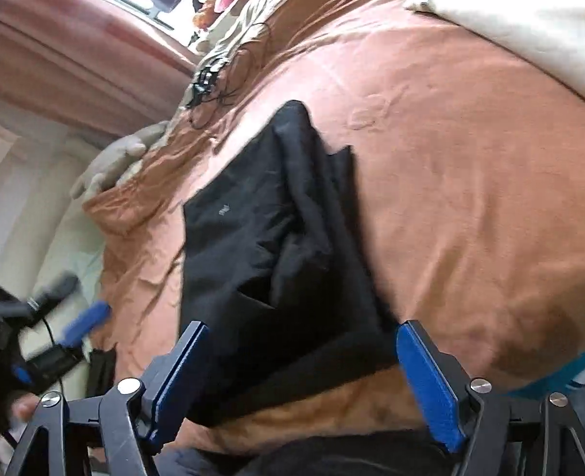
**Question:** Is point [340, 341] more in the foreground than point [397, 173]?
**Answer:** Yes.

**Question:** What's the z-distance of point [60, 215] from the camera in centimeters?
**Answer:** Somewhere near 129 centimeters.

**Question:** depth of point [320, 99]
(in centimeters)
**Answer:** The camera is 40 centimeters from point [320, 99].

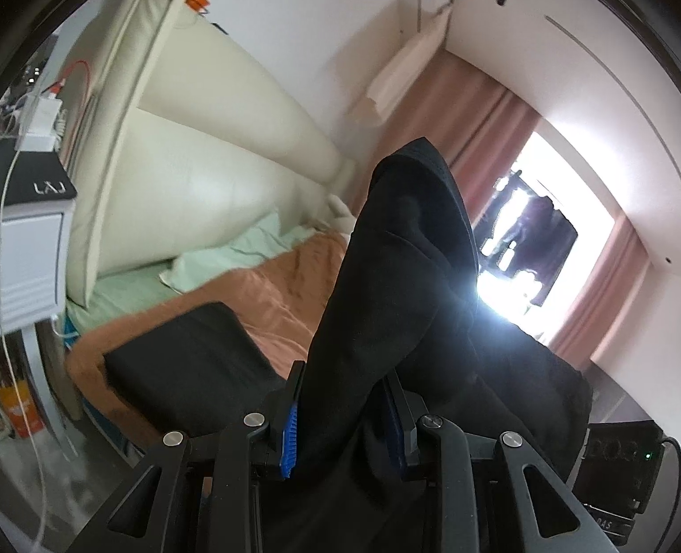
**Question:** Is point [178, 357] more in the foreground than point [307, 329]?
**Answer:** Yes.

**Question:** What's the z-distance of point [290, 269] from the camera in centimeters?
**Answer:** Somewhere near 105 centimeters.

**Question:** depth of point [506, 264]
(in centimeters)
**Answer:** The camera is 204 centimeters from point [506, 264].

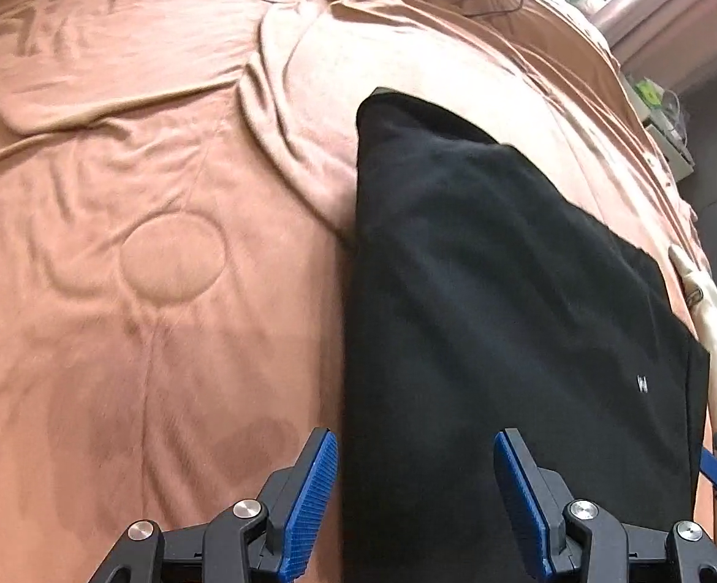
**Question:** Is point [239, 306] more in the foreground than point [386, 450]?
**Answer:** No.

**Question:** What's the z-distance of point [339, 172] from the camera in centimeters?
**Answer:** Somewhere near 22 centimeters.

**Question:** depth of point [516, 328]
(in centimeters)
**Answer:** The camera is 14 centimeters from point [516, 328].

